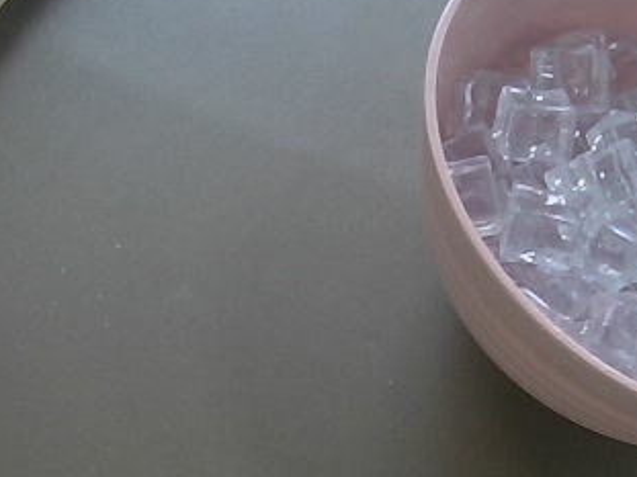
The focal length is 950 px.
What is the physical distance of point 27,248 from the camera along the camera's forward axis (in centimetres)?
35.6

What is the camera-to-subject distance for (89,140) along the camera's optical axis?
1.264 feet

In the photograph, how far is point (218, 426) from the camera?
0.331 m

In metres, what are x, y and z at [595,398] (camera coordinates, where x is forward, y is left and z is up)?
(0.271, -0.081, -0.046)

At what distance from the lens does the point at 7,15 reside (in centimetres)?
41.0

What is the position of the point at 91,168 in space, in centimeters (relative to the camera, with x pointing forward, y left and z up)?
(37.8, 8.7, 2.6)

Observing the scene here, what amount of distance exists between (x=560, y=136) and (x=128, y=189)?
0.164m

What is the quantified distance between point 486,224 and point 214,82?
148mm

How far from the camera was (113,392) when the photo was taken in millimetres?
333

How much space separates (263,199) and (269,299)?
45 mm

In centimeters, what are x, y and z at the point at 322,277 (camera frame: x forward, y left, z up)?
(36.9, -0.2, -1.5)

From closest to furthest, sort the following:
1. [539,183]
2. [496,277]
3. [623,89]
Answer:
[496,277], [539,183], [623,89]

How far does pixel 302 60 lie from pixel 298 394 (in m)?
0.156

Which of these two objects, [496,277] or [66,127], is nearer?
[496,277]

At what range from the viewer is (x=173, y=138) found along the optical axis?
1.286 ft

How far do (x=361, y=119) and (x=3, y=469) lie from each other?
20.2cm

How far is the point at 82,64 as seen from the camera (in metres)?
0.404

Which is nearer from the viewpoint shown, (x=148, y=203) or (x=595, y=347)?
(x=595, y=347)

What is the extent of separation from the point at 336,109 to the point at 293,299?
0.095m

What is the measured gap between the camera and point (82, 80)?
0.400m

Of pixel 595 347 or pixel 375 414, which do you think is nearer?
pixel 595 347

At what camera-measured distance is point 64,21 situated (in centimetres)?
41.3

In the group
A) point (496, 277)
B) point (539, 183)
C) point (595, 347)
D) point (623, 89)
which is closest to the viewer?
point (496, 277)
